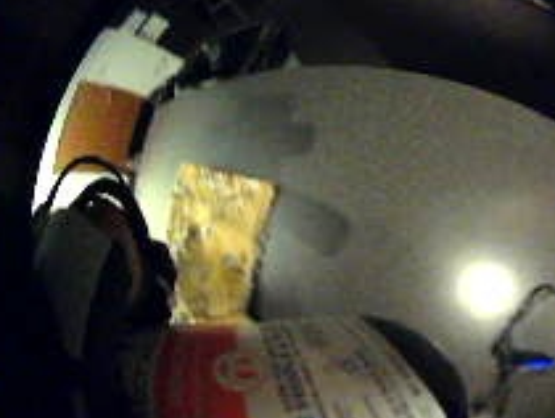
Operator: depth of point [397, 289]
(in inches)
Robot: Approx. 9.0 inches.
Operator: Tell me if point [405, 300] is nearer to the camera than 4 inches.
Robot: No.
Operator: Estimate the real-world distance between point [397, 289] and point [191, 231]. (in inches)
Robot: Approx. 13.7 inches.
